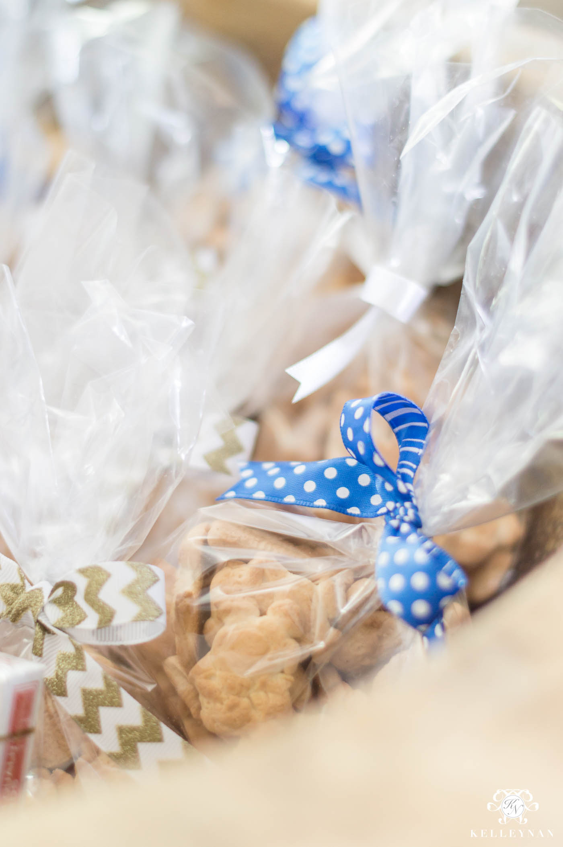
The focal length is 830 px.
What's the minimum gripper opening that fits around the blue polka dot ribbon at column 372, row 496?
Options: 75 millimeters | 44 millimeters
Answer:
75 millimeters
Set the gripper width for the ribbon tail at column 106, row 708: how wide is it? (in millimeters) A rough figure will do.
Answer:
18 millimeters
